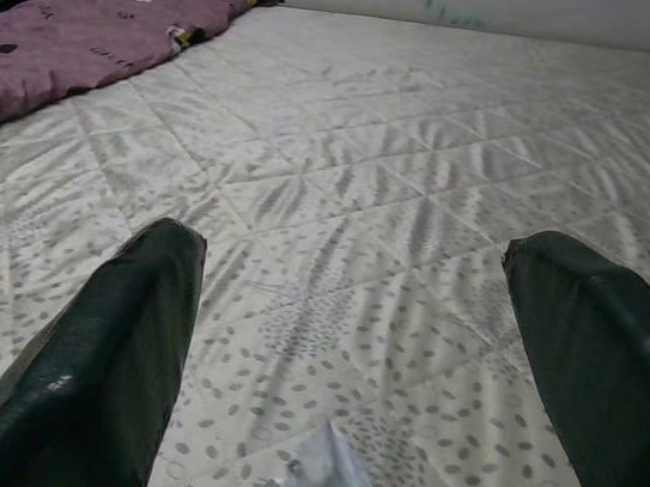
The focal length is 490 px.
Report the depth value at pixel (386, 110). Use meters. Pixel (386, 110) sits about 0.747 meters away.
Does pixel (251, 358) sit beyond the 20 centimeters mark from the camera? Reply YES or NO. YES
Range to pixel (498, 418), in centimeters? Approximately 31.1 centimeters.
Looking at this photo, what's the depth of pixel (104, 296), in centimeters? It's about 6.6 centimeters away.
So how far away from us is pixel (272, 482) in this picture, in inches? About 10.3 inches.
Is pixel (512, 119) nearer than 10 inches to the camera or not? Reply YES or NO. NO
